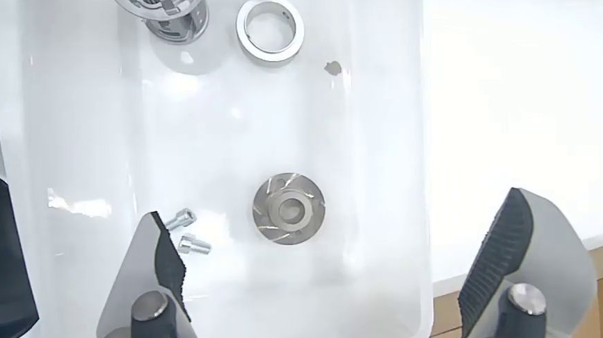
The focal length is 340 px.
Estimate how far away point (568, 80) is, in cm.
33.0
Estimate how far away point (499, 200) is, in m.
0.31
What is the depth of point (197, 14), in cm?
22.2
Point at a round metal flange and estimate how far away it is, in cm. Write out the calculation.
Pixel: (288, 205)
Edges: (252, 208), (325, 208)
Apparent span = 325 − 252 = 73 px
Physical span ≈ 5.4 cm
Distance from the camera = focal length × physical span ÷ apparent span = 340 × 5.4 ÷ 73 = 25.2 cm
